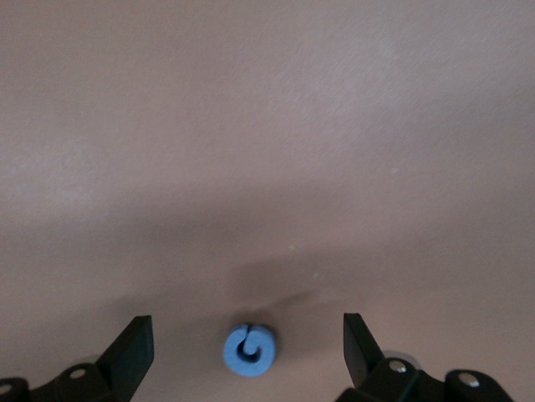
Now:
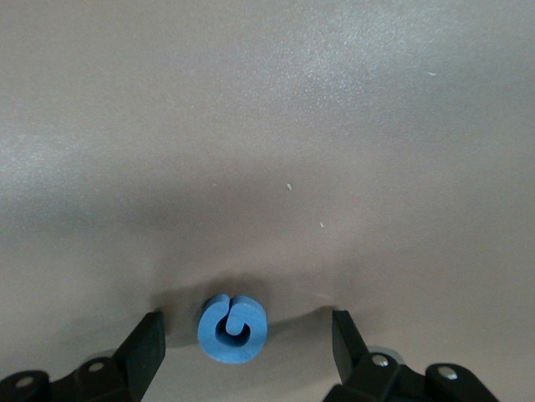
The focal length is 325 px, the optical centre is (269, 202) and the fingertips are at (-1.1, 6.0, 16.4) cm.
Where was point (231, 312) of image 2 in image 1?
[248, 337]
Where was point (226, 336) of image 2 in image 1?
[243, 355]
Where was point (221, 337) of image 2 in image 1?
[240, 356]
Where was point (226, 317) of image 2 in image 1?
[244, 341]
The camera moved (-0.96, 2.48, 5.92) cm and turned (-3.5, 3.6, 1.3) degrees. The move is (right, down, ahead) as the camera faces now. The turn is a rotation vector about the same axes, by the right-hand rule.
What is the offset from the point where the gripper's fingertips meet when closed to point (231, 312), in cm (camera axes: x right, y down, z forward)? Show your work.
Match in image 1: (248, 337)
Lens distortion: small
Without the rotation = (248, 337) rotated by (3.5, -3.6, -1.3) degrees = (231, 316)
Disparity in y = 316 - 312 = 4 px, too small to triangulate
Depth: about 14.0 cm
Right of the camera = (x - centre x) * depth / focal length = (231 - 269) * 14.0 / 325 = -1.6 cm
Down from the camera = (y - centre y) * depth / focal length = (312 - 202) * 14.0 / 325 = 4.7 cm
From the fingertips = (right, down, depth) - fingertips = (-1.6, 4.7, 14.0) - (-1.1, 6.0, 16.4) = (-0.5, -1.3, -2.4) cm
Is that point where the fingertips would close? maybe
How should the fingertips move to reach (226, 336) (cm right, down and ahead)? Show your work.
Match in image 1: (243, 355)
Lens distortion: small
Without the rotation = (243, 355) rotated by (3.5, -3.6, -1.3) degrees = (226, 333)
Disparity in y = 333 - 336 = -3 px, too small to triangulate
Depth: about 14.6 cm
Right of the camera = (x - centre x) * depth / focal length = (226 - 269) * 14.6 / 325 = -1.9 cm
Down from the camera = (y - centre y) * depth / focal length = (336 - 202) * 14.6 / 325 = 6.0 cm
From the fingertips = (right, down, depth) - fingertips = (-1.9, 6.0, 14.6) - (-1.1, 6.0, 16.4) = (-0.8, 0.0, -1.8) cm
Is that point where the fingertips would close? yes
